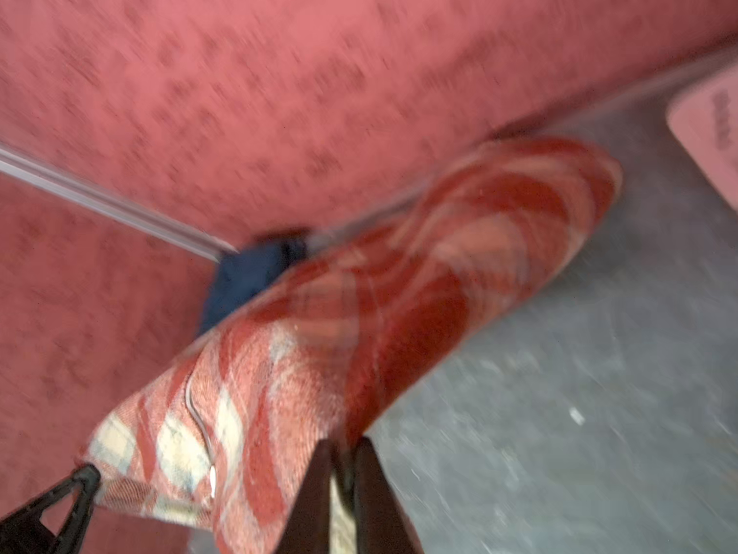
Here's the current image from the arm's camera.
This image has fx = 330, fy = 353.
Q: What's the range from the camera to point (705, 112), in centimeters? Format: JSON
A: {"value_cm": 24.7}
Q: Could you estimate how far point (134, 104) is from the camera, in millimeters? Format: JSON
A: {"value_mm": 413}
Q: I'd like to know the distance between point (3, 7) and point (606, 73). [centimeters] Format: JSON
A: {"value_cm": 63.2}
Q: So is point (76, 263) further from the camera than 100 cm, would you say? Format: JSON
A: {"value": false}
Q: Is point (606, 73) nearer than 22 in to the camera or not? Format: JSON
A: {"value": true}
